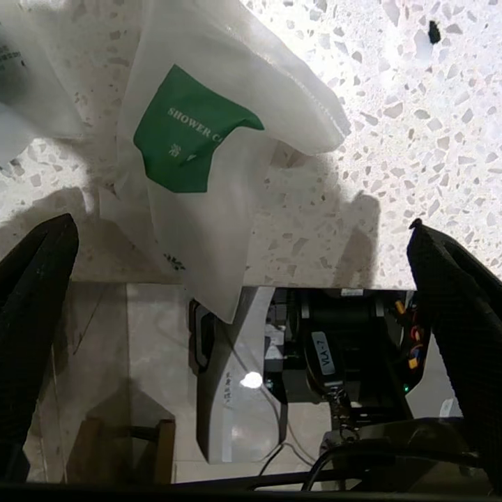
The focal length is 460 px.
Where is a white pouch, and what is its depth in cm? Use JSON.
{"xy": [225, 95], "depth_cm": 11.2}
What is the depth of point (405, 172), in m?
0.153
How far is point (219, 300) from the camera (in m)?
0.145
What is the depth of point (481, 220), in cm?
15.9
